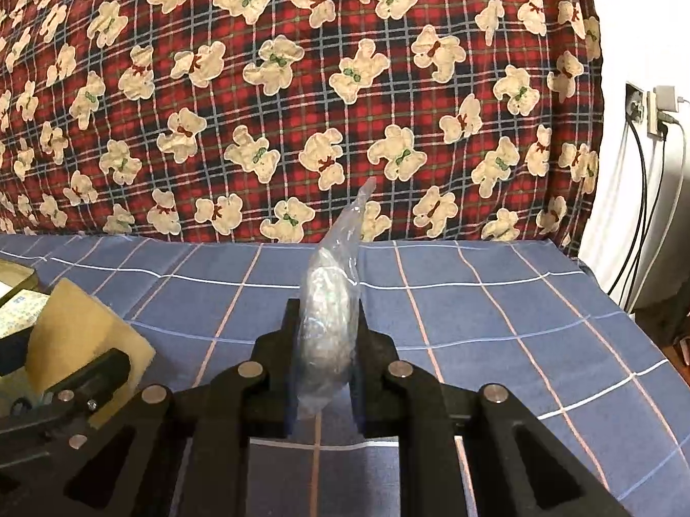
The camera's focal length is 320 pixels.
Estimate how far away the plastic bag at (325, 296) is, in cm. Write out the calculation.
Physical size ≈ 1.9 cm
Edge pixels: (300, 293), (358, 300)
Size in pixels = √((358 − 300)² + (300 − 293)²) = 58 px
Distance from the camera = focal length × physical size / size in pixels = 320 × 1.9 / 58 = 10.5 cm
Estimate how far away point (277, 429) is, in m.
0.065
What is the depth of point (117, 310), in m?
0.272
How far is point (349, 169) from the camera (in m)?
0.399
